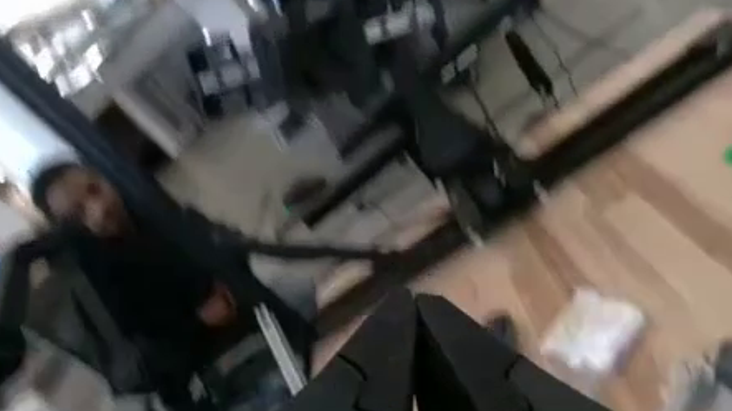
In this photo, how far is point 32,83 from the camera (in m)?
0.642

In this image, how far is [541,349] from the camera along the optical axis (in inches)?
21.20

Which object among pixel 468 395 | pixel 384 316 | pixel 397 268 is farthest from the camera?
pixel 397 268

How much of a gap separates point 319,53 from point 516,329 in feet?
1.262

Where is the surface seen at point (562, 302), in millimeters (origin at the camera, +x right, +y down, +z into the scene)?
(209, 104, 569)

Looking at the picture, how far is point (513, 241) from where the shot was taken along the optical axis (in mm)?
700

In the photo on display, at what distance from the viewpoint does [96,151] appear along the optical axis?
673 millimetres

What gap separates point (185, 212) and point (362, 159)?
1.668ft

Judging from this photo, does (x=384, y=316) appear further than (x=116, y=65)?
No

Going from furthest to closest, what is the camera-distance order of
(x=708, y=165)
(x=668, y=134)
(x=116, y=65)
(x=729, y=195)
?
(x=116, y=65) > (x=668, y=134) > (x=708, y=165) > (x=729, y=195)

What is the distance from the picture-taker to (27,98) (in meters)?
0.644

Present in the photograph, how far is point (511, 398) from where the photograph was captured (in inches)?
2.45

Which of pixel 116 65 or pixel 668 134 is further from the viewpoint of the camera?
pixel 116 65

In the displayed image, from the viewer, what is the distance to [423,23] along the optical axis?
36.4 cm

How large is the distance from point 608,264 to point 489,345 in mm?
544

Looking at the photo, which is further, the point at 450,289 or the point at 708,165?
the point at 450,289

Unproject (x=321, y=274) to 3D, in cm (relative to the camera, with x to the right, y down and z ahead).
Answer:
(-8.1, 12.5, 96.4)

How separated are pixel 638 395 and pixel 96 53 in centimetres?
414.4

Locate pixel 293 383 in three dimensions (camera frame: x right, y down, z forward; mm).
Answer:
(-103, 253, 751)

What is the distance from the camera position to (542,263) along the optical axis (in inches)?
25.02

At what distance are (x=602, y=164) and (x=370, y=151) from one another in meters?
0.558

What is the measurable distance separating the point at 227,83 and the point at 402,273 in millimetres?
476

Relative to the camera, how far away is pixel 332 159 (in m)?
1.229
